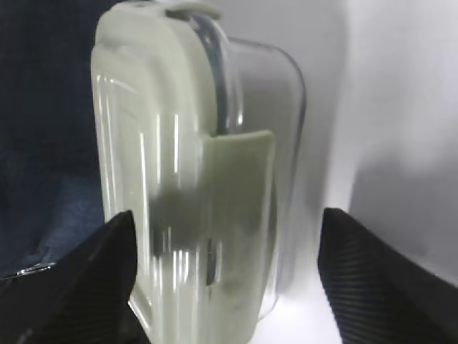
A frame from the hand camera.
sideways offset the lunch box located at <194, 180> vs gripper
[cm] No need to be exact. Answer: Left 1 cm.
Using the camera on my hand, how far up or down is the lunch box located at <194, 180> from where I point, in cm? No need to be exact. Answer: Up 3 cm.
